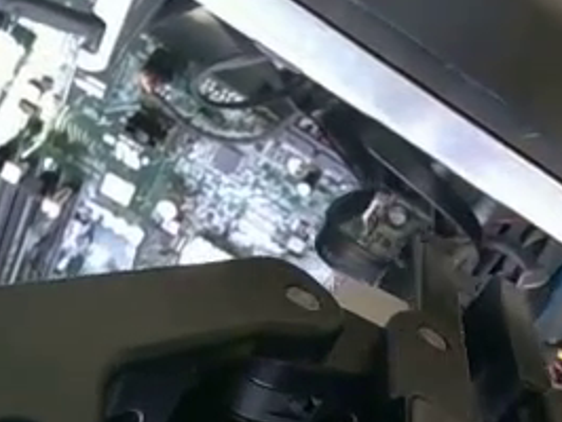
(1) What's the range from the camera to the point at <17, 85>? No need to be exact.
Solution: About 38 centimeters.
(2) Note to self: check how much farther the point at <436, 20> is from the camera than the point at <43, 355>. No need to be exact.
Solution: About 7 centimeters.
(3) What's the depth to the point at <96, 406>? No need to be exact.
Solution: About 8 centimeters.
